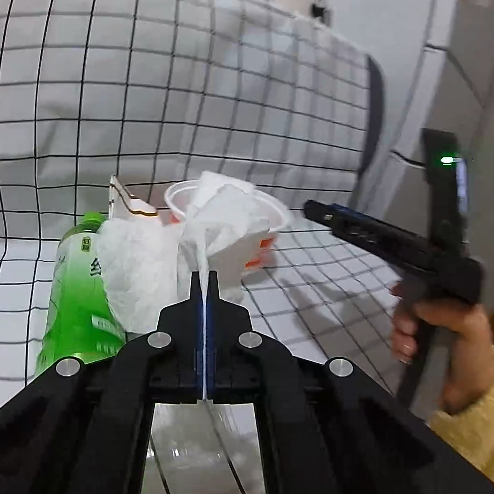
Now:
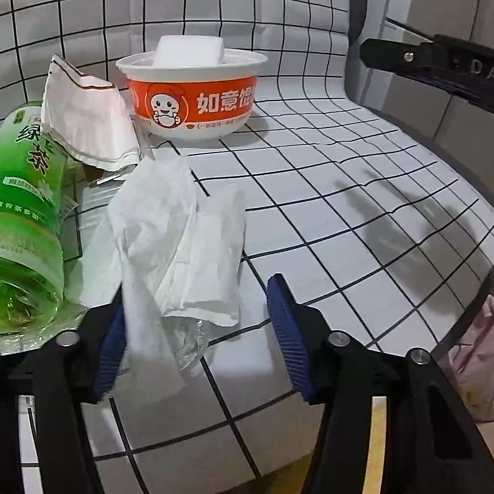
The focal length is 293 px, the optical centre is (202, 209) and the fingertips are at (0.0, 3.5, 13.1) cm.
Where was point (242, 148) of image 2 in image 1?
[256, 287]
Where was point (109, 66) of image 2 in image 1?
[154, 189]
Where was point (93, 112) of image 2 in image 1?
[141, 242]
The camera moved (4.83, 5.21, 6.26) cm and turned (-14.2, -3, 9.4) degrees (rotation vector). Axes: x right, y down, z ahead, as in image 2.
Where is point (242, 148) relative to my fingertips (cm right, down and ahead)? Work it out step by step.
Same point in image 1: (256, 287)
Lens distortion: too large to triangulate
Estimated depth ≈ 26.8 cm
Right of the camera ≈ 3.8 cm
Down from the camera ≈ -5.7 cm
Offset = (right, down, depth) - fingertips = (3.8, -5.7, 26.8) - (0.0, 3.5, 13.1) = (3.8, -9.2, 13.7) cm
Between the fingers? no
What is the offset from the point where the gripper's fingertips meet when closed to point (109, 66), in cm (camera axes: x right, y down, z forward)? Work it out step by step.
Same point in image 1: (154, 189)
Lens distortion: too large to triangulate
Estimated depth ≈ 27.8 cm
Right of the camera ≈ -10.0 cm
Down from the camera ≈ -15.5 cm
Offset = (right, down, depth) - fingertips = (-10.0, -15.5, 27.8) - (0.0, 3.5, 13.1) = (-10.0, -19.0, 14.7) cm
Between the fingers? no
